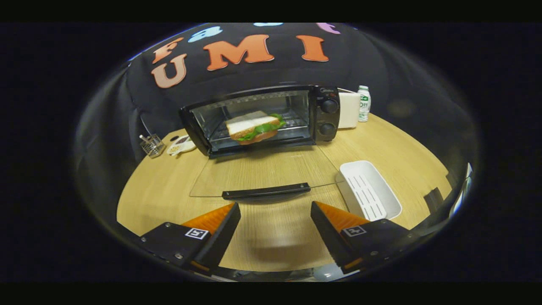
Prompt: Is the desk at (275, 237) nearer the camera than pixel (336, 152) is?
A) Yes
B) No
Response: A)

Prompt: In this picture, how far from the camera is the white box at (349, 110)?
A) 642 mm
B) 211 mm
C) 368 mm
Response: C)

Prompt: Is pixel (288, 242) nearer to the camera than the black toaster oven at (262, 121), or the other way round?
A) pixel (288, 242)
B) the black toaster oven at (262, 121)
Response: A)

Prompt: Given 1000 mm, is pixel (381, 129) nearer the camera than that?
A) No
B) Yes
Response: B)

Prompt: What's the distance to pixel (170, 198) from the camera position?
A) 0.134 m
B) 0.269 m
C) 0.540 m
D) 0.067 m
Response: B)

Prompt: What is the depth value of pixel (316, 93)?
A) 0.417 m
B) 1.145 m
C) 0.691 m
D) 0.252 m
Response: D)

